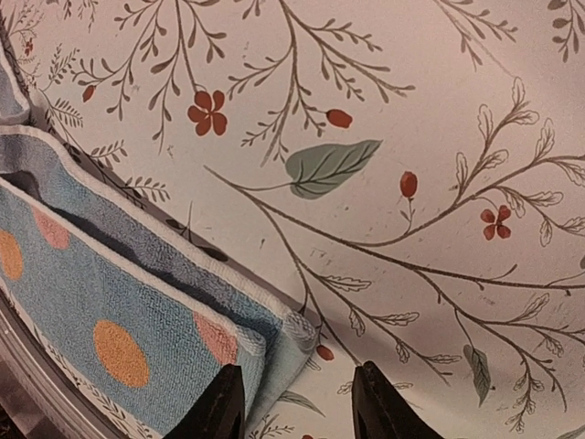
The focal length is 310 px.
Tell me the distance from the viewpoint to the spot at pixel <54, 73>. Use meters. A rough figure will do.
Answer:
0.14
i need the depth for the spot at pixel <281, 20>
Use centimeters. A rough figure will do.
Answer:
9
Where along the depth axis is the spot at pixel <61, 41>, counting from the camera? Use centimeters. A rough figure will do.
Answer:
13
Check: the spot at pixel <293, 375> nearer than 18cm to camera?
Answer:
Yes
